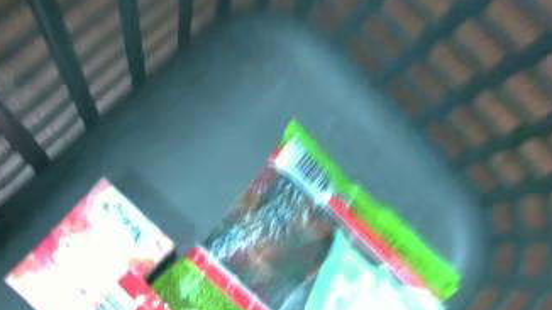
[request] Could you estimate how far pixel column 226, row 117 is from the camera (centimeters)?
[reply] 33.4
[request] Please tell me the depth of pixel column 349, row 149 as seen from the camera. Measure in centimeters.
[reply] 34.9
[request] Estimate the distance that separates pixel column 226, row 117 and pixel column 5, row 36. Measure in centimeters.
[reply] 17.0
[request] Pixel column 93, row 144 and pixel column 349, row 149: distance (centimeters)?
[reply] 15.5
